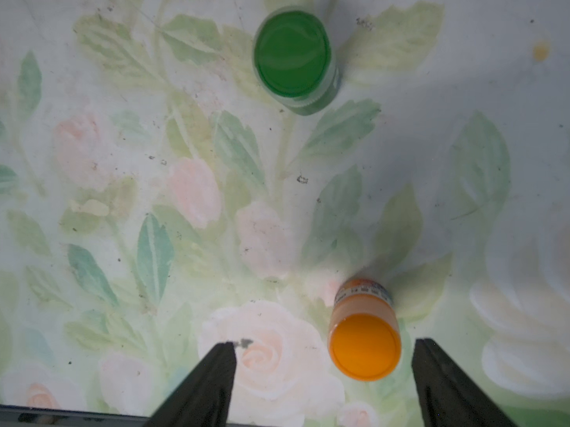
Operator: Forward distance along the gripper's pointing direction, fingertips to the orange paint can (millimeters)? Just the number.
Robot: 18
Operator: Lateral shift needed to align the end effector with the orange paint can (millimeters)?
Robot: right 20
